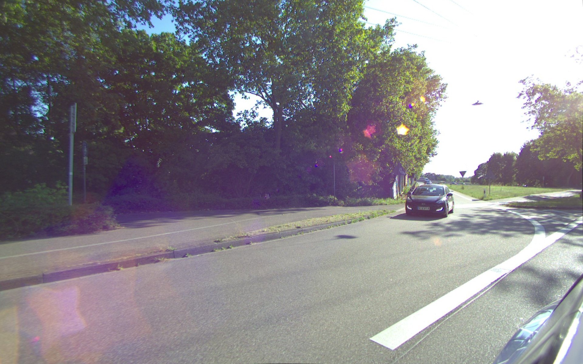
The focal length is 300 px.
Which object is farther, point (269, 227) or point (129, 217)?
point (129, 217)

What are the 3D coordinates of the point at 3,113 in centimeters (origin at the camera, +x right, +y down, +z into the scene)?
(-1791, -392, 1901)

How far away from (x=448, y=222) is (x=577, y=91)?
68.5 ft

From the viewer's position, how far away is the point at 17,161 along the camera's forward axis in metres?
12.5

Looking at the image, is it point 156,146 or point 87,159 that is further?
point 156,146

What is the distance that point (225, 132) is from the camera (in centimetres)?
2779

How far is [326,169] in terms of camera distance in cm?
2371

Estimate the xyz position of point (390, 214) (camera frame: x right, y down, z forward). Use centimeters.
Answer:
(474, 161, 1385)

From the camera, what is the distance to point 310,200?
59.2ft

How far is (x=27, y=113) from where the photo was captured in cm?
1763

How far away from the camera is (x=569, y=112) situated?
25.0 metres

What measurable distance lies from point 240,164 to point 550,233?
41.6 feet

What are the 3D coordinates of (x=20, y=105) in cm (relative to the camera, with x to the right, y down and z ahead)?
(-1766, -462, 1990)

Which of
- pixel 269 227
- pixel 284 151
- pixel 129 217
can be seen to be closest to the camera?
pixel 269 227

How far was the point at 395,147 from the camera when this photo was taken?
89.3 ft

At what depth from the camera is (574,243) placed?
24.1 feet

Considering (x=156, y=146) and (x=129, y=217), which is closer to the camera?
(x=129, y=217)

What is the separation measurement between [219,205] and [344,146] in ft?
37.6

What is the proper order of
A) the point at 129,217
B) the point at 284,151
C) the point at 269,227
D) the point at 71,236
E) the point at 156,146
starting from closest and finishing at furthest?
the point at 71,236
the point at 269,227
the point at 129,217
the point at 156,146
the point at 284,151

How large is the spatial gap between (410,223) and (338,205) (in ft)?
25.2

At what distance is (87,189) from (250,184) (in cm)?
789

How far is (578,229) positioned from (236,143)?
1481 centimetres

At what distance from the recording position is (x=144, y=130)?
16552 millimetres
